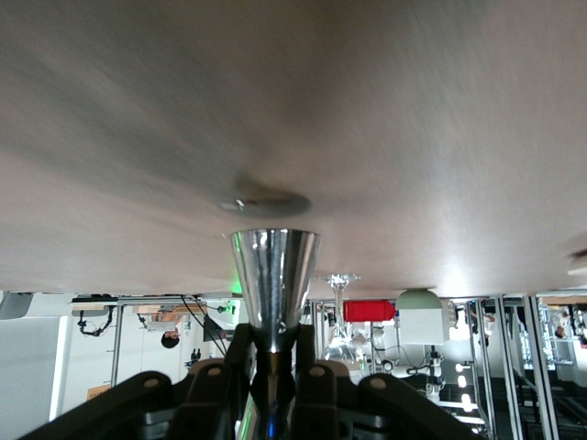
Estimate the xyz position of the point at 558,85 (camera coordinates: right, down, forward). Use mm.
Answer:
(54, -29, 73)

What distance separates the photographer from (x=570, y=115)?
3.31 inches

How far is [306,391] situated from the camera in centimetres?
10.5

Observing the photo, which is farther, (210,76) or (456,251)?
(456,251)

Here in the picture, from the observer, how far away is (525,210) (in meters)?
0.17

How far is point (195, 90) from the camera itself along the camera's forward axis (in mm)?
73

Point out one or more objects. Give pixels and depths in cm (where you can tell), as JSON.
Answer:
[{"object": "glass", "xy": [339, 282]}, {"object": "small silver cone-shaped cup", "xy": [273, 275], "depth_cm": 13.7}]

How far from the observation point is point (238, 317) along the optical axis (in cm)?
114.2

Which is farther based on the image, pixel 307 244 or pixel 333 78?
pixel 307 244

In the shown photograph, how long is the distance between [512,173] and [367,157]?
55 mm

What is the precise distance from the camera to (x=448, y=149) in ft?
0.34

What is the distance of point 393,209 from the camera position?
16.5cm

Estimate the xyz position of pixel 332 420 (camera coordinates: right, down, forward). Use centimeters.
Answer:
(0.9, 4.9, 8.8)

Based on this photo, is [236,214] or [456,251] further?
[456,251]

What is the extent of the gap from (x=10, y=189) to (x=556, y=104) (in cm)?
17.2

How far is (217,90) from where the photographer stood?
0.07 m

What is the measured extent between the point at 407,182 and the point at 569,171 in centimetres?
5.3
